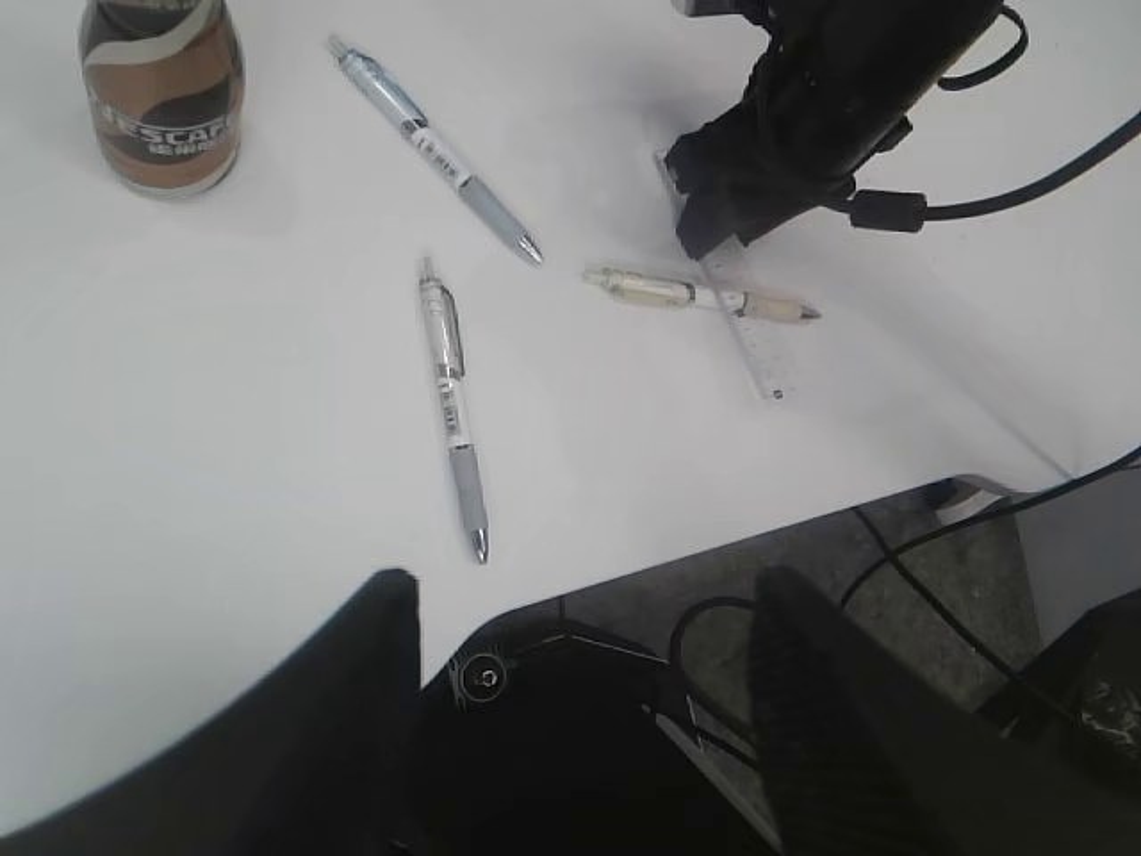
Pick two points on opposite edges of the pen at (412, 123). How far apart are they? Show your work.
True size: about 15.0 cm
Edges: (331, 36), (540, 259)
Size in pixels = sqrt((540 - 331)^2 + (259 - 36)^2) = 306 px
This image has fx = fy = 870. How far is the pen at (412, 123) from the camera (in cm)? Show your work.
Depth = focal length * true size / size in pixels = 870 * 15.0 / 306 = 42.6 cm
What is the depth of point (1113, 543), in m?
1.490
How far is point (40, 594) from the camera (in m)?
0.339
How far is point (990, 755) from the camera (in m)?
0.075
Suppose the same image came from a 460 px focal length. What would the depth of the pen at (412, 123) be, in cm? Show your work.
Depth = focal length * true size / size in pixels = 460 * 15.0 / 306 = 22.5 cm
